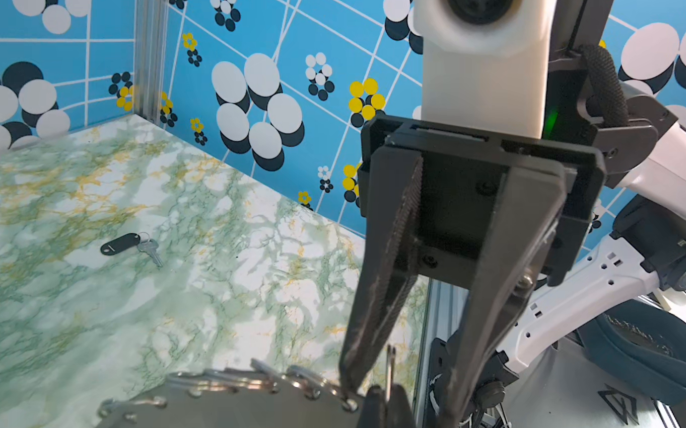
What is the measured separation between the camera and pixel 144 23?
69.5cm

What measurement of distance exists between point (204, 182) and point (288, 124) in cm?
20.0

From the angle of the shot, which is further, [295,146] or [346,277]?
[295,146]

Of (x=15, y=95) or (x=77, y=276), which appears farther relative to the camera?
(x=15, y=95)

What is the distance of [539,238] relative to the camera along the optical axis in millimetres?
102

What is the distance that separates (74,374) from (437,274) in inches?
16.43

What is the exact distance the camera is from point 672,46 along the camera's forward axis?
1.531ft

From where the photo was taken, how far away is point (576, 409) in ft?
1.891

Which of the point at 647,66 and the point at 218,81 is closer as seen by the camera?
the point at 647,66

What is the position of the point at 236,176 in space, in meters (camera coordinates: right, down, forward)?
(-0.214, -0.075, 0.730)

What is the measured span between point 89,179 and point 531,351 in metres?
0.693

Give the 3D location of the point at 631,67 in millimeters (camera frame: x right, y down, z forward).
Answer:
(475, -226, 497)

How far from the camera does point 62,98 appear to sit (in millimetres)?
644

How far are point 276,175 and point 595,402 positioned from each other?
794mm

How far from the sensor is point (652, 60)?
484 millimetres

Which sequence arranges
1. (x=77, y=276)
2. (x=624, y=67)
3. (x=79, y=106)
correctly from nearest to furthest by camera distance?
(x=77, y=276) → (x=624, y=67) → (x=79, y=106)

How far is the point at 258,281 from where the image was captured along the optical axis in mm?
555

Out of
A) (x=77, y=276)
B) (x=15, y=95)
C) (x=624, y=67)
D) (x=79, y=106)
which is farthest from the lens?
(x=79, y=106)

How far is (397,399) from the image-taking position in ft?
0.274

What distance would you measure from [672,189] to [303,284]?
491 mm

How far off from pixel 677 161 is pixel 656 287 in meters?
0.159

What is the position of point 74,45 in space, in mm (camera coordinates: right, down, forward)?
(-441, -263, 617)

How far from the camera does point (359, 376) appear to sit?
0.111 m
